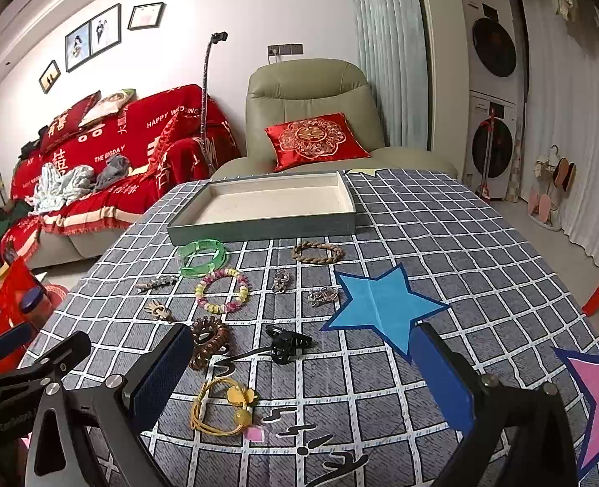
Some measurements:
(1) Based on this photo, what's the distance between the spot at column 446, row 236 and the spot at column 344, row 117?
Options: 112.5 cm | 507.6 cm | 53.0 cm | 239.0 cm
Solution: 112.5 cm
(2) which is deeper the spot at column 156, row 299 or the spot at column 344, row 117
Options: the spot at column 156, row 299 | the spot at column 344, row 117
Solution: the spot at column 344, row 117
(3) how far the spot at column 321, row 417 from the spot at column 194, row 51
Options: 145.7 cm | 219.8 cm | 96.5 cm
Solution: 219.8 cm
(4) For this image, determine the depth of the spot at column 194, row 51.
Options: 142.6 cm | 70.7 cm
Solution: 142.6 cm
(5) Find the depth of the spot at column 363, row 434.
Options: 41.2 cm | 23.9 cm | 70.9 cm | 13.9 cm
Solution: 13.9 cm
(6) Depth-wise, which is further back, the spot at column 321, row 417 or the spot at column 447, row 146?
Options: the spot at column 447, row 146 | the spot at column 321, row 417
Solution: the spot at column 447, row 146
(7) what is distance of the spot at column 446, row 236 to the camera
Options: 15.5 cm | 23.1 cm | 10.4 cm | 34.5 cm
Solution: 34.5 cm
